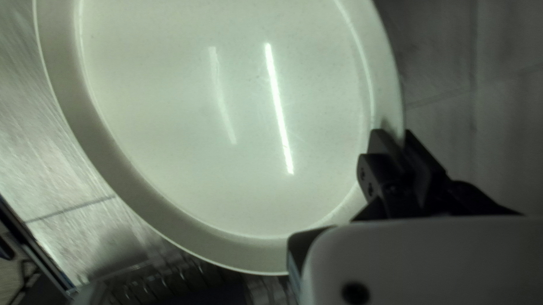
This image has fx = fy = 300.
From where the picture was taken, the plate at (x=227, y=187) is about 23 cm away.
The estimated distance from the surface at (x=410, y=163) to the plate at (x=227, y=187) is 14 cm.
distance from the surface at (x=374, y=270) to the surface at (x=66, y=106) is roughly 24 cm
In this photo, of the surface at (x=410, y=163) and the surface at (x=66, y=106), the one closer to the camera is the surface at (x=410, y=163).
